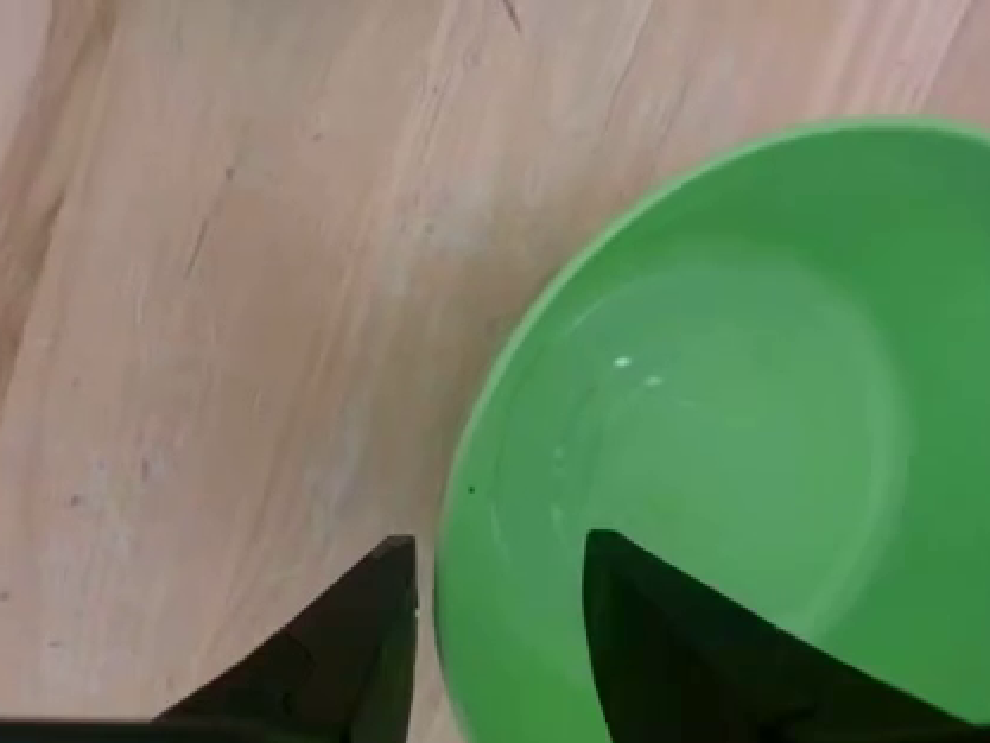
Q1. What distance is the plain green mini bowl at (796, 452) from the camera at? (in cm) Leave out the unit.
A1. 14.4

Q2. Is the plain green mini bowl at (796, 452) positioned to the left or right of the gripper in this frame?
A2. right

